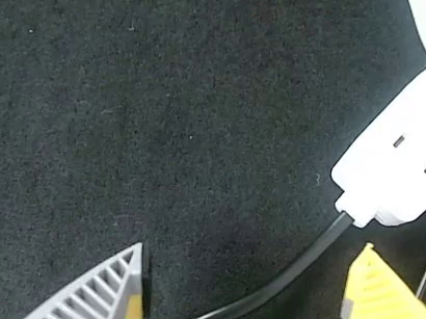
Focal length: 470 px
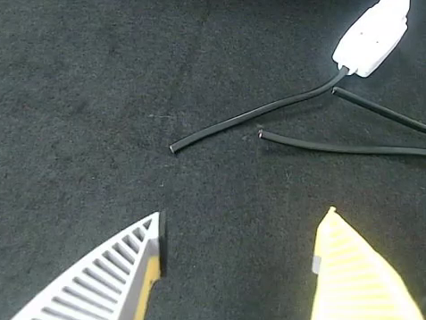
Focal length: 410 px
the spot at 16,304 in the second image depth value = 7.4 inches
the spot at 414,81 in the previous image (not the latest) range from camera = 6.5 inches
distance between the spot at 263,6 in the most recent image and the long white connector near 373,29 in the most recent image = 3.1 inches
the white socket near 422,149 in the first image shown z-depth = 6.1 inches
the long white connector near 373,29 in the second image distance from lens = 10.7 inches
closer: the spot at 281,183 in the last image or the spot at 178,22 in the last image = the spot at 281,183 in the last image
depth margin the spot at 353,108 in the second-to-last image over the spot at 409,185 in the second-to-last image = 1.0 inches
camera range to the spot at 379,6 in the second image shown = 10.7 inches
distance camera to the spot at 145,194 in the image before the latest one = 6.6 inches
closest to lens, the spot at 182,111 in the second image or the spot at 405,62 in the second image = the spot at 182,111 in the second image
